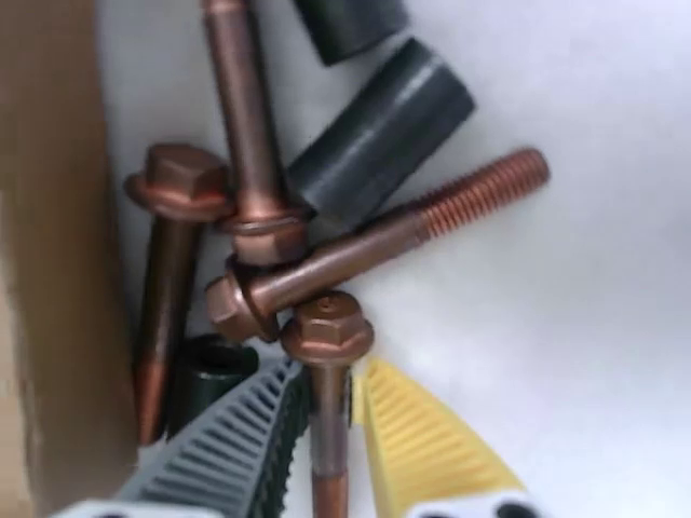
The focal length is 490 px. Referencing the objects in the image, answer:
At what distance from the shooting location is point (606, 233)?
0.118m

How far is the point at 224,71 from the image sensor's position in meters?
0.101

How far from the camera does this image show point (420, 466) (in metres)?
0.090

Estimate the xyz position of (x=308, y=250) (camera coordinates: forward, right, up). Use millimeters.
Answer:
(116, -9, 2)

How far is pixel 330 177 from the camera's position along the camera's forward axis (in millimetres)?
100

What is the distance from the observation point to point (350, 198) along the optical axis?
102 mm

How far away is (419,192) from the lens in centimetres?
11.7

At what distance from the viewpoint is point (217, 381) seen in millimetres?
125

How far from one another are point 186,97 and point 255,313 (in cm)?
5.1

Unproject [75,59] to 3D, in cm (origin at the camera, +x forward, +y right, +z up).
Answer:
(10.2, -5.7, 4.2)

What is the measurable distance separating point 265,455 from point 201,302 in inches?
2.15

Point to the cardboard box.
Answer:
(49, 270)

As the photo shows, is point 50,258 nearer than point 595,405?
Yes

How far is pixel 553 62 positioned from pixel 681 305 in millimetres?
70

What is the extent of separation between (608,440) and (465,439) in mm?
74

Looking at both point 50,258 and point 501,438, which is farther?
point 501,438

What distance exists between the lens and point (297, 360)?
11.5 cm
